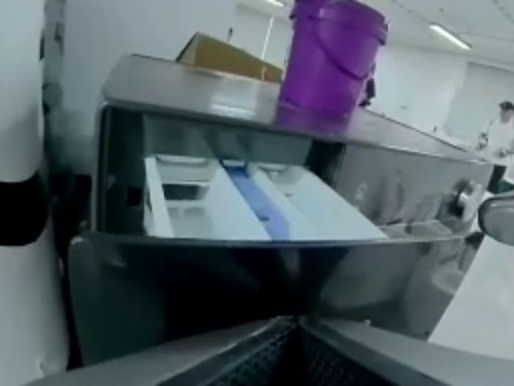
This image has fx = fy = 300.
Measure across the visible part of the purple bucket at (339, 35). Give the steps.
Real size ≈ 13.0 cm
Opposite edges: (293, 43), (371, 69)
Size in pixels = √((371 - 293)² + (69 - 43)²) = 82 px
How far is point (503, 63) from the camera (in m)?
4.866
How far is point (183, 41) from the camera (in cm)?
149.9
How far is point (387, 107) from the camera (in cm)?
641.2
